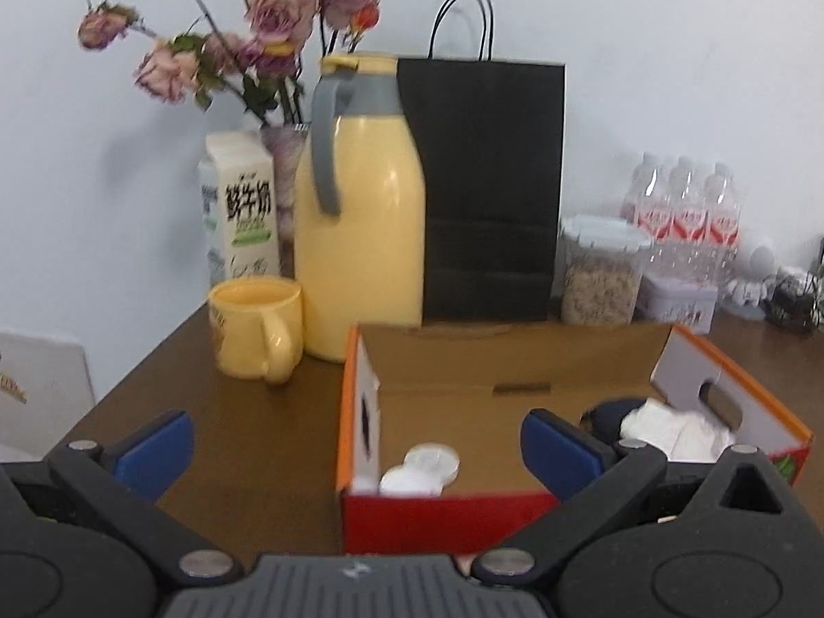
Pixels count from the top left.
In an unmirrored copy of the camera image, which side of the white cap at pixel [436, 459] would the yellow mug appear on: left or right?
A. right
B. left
B
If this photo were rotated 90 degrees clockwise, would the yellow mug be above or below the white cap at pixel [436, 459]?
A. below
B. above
B
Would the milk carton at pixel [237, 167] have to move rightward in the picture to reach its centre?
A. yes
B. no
A
